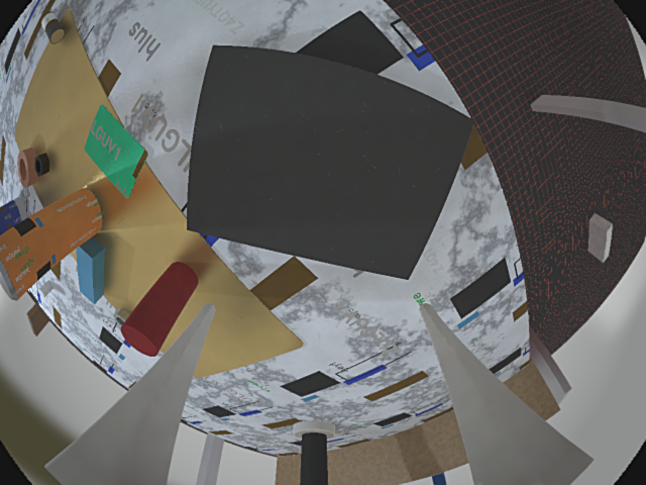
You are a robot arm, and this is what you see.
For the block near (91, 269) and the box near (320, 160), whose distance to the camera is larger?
block

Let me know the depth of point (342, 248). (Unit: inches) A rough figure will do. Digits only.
7

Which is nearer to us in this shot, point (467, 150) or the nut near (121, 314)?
point (467, 150)

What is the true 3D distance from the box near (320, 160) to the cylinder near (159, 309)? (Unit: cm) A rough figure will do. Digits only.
16

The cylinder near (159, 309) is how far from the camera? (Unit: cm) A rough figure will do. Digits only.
15

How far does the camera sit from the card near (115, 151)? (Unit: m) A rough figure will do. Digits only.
0.14

